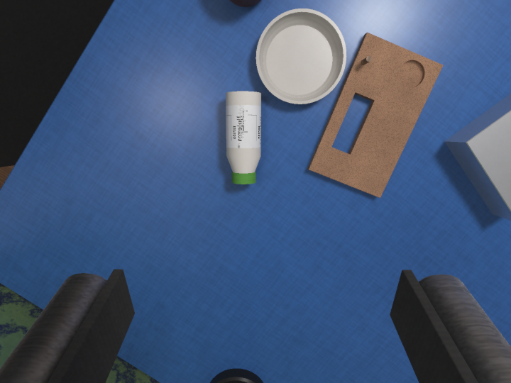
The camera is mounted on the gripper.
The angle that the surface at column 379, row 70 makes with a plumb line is 90°.
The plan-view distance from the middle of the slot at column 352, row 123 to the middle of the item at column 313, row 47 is 4.0 inches.
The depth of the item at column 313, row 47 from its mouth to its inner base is 0.7 inches.
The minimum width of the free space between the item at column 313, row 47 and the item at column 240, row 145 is 0.4 inches.
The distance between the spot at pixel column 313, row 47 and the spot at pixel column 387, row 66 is 3.6 inches.
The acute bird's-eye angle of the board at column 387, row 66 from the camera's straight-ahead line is 21°.
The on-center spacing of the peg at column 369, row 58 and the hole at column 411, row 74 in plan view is 2.4 inches.
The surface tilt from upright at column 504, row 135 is 90°.
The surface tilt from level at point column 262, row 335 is 0°.
